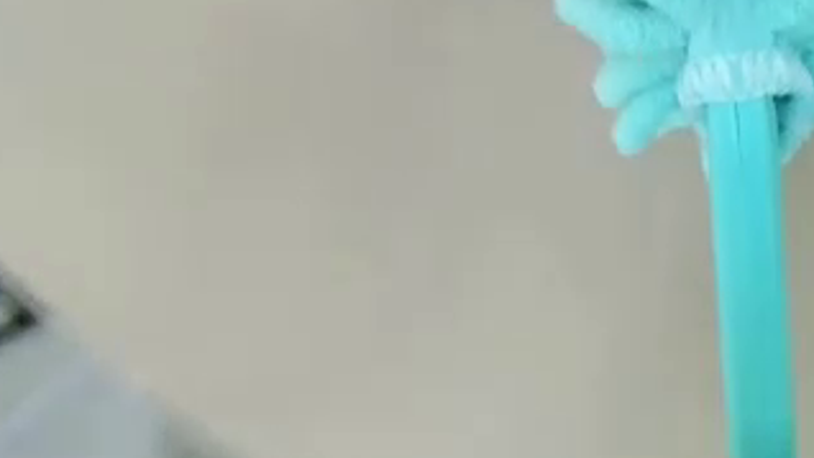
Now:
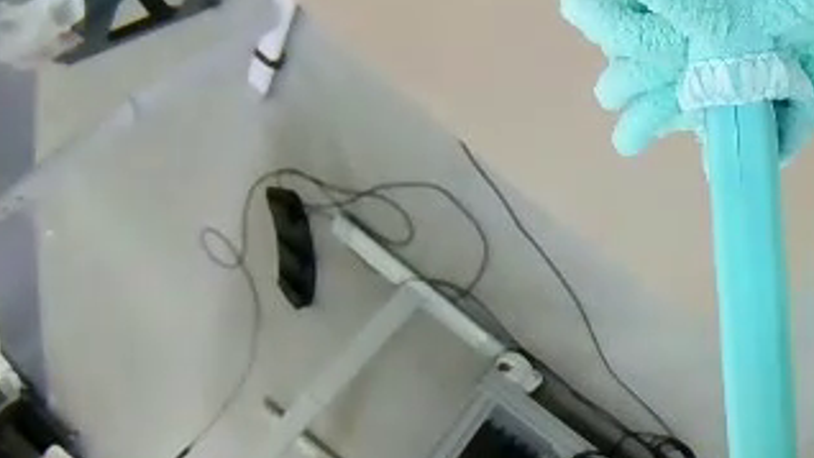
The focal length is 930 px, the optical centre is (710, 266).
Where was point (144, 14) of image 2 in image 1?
[18, 314]
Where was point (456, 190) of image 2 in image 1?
out of view
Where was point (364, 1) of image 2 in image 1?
[212, 378]
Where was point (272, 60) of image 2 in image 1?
hidden
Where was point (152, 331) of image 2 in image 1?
out of view
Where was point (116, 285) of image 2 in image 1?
out of view
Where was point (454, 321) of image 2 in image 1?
out of view
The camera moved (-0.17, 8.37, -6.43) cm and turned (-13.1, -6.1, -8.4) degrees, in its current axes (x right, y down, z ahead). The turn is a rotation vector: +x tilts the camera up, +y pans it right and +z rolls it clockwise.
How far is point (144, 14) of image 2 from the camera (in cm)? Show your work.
Match in image 1: (18, 314)
Lens distortion: too large to triangulate
Depth by eye ≈ 167.8 cm
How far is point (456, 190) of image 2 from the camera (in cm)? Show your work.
Match in image 1: out of view, so can't triangulate
Depth by eye ≈ 185.0 cm
